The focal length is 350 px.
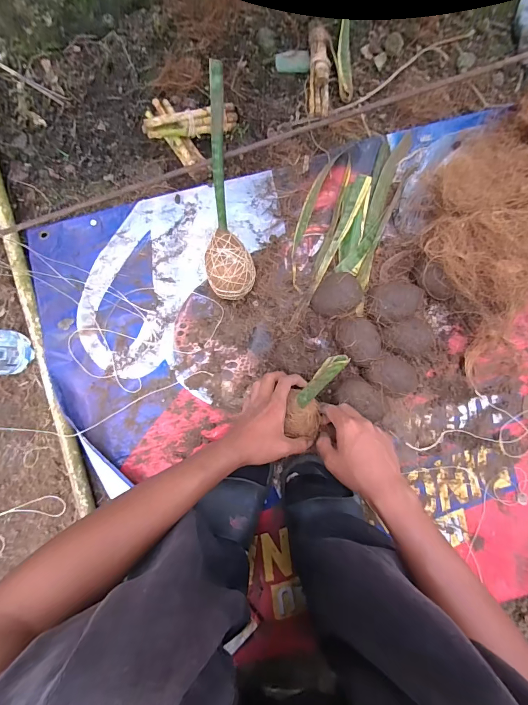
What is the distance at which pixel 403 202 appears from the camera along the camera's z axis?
55.0 cm

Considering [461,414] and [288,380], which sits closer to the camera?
[288,380]

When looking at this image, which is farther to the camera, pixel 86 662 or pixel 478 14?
pixel 478 14

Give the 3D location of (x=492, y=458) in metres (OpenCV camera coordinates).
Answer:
(0.360, 0.167, 0.545)

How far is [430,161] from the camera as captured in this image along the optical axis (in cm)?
53.7

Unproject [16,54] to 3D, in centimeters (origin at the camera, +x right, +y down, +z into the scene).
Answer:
(-41.8, -50.4, 58.7)

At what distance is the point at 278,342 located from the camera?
1.718ft

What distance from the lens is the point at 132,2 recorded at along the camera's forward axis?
0.579 meters

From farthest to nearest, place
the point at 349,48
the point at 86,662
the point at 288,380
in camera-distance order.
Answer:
the point at 349,48 > the point at 288,380 > the point at 86,662

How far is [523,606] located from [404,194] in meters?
0.653

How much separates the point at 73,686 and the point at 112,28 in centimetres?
82.9

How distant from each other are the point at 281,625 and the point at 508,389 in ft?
1.653

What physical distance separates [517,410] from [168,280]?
587 mm

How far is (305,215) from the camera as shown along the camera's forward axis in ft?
1.791

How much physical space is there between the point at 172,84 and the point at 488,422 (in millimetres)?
749

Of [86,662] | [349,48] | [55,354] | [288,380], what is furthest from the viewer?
[349,48]

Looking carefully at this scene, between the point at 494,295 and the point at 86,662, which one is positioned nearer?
the point at 86,662

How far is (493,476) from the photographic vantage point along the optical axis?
543 millimetres

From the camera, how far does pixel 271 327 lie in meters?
0.546

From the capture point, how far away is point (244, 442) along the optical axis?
0.401 metres

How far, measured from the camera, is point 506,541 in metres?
0.528

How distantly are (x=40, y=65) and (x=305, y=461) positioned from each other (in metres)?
0.785

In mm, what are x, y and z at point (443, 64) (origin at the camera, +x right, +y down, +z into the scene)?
(298, -478, 575)
